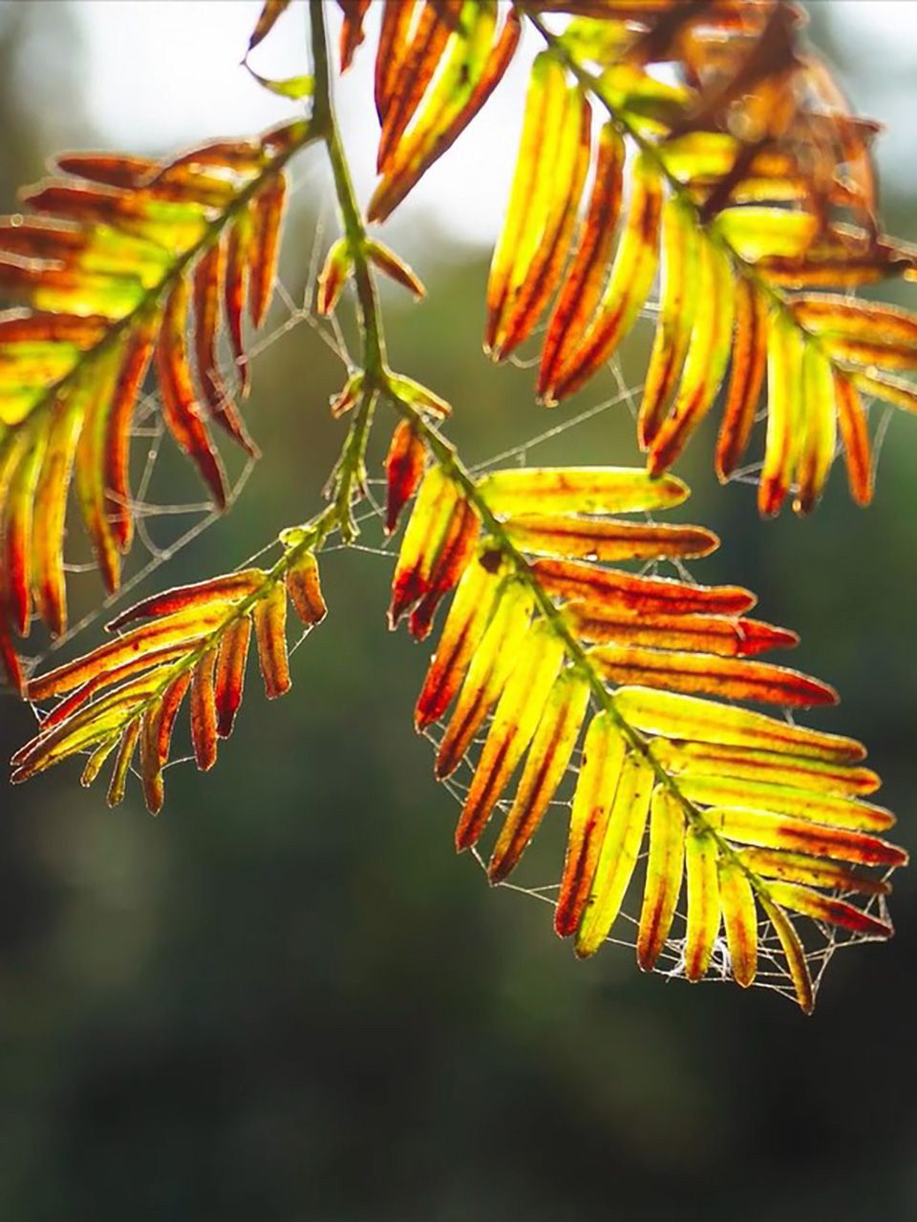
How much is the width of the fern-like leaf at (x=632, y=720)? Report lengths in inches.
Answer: Roughly 0.8 inches
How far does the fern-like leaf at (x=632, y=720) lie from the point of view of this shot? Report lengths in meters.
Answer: Roughly 0.100 meters
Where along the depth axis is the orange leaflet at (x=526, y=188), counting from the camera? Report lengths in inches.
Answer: Roughly 3.5 inches
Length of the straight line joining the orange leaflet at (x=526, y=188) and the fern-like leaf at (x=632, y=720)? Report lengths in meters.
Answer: Roughly 0.029 meters
